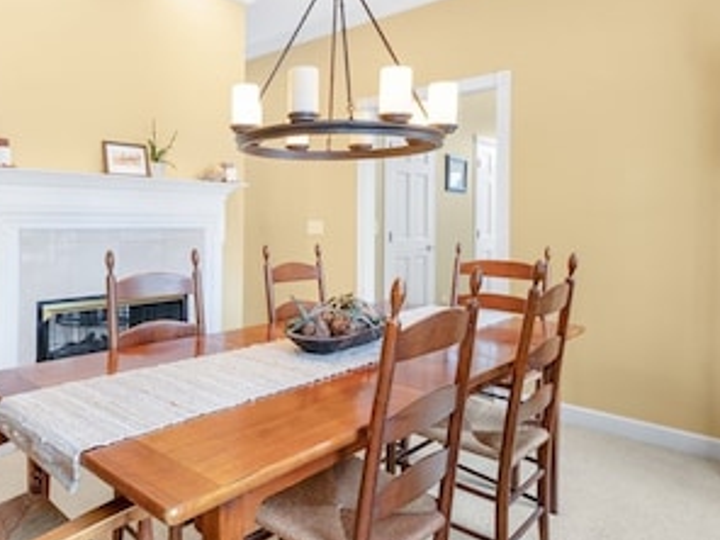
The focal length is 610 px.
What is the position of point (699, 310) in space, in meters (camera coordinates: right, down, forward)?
(1.65, 0.18, 3.46)

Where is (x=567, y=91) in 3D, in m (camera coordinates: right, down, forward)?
(1.16, -1.07, 3.76)

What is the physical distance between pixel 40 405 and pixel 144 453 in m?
0.41

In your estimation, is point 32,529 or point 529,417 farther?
point 529,417

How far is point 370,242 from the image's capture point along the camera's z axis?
16.3 feet

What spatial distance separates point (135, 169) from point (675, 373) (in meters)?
3.13

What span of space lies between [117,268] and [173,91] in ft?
3.93

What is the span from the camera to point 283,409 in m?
1.59

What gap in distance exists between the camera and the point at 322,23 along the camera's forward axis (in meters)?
4.78

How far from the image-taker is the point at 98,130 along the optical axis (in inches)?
129

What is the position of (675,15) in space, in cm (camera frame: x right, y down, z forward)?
(158, -134, 340)

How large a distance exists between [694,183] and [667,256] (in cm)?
39

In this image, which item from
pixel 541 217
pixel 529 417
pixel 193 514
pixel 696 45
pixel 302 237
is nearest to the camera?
pixel 193 514

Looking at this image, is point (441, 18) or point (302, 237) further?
point (302, 237)

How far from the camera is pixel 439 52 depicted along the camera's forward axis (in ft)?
14.0

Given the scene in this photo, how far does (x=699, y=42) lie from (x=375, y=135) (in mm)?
2346

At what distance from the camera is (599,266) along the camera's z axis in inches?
147

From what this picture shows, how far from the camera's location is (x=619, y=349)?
146 inches

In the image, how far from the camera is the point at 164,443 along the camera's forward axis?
52.2 inches

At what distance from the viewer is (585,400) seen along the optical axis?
3.88 m

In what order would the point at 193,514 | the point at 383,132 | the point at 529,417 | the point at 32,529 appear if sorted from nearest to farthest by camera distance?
the point at 193,514 < the point at 32,529 < the point at 383,132 < the point at 529,417

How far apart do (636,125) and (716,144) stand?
0.39 metres

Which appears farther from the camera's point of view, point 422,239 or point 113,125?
point 422,239
